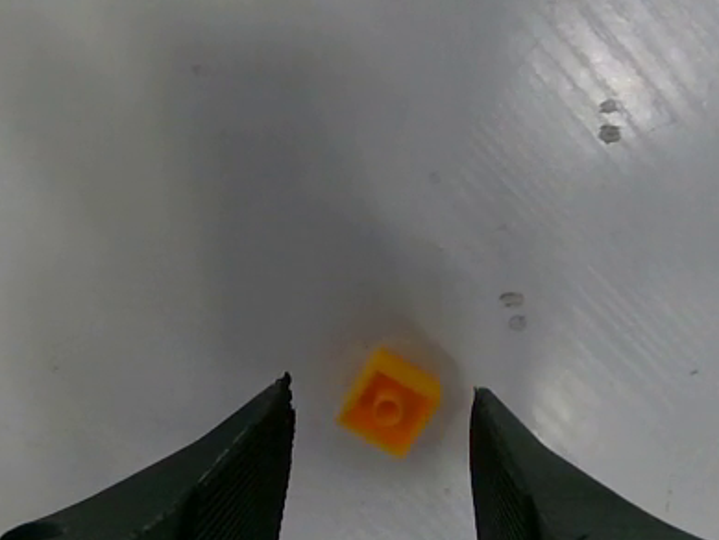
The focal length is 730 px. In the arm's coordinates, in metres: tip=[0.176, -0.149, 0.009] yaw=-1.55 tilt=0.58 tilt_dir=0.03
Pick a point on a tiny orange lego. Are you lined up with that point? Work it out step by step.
Tiny orange lego: at (392, 402)
Where the gripper would land: (379, 396)
Gap right in the image ~ 0.003 m
Gap up in the image ~ -0.001 m
Image right, in the arm's axes = (cos(yaw), sin(yaw)) = (cos(-1.55), sin(-1.55)) = (0.021, -1.000)
Image up, in the arm's axes = (-sin(yaw), cos(yaw)) = (1.000, 0.021)
Move = gap right * image right + gap up * image up = 0.003 * (0.021, -1.000) + (-0.001) * (1.000, 0.021) = (-0.001, -0.003) m
New position = tip + move = (0.176, -0.149) + (-0.001, -0.003) = (0.175, -0.152) m
Length of the move = sqrt((-0.001)**2 + (-0.003)**2) = 0.003 m
Lined up (within 0.02 m)? 0.003 < 0.02, so yes
